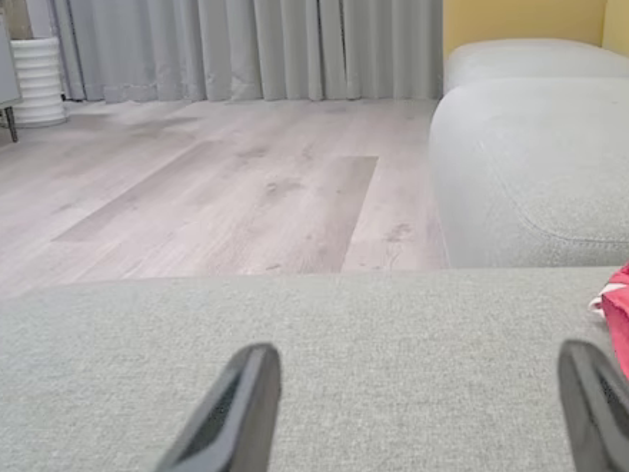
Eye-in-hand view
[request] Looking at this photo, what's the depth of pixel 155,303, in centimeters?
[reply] 45.5 centimeters
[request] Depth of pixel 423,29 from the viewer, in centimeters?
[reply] 364.0 centimeters
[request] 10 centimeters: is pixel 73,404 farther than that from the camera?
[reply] yes
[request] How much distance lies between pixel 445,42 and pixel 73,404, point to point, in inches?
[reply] 110.6 inches
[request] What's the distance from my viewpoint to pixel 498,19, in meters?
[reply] 2.767 meters
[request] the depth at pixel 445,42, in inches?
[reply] 115.1 inches
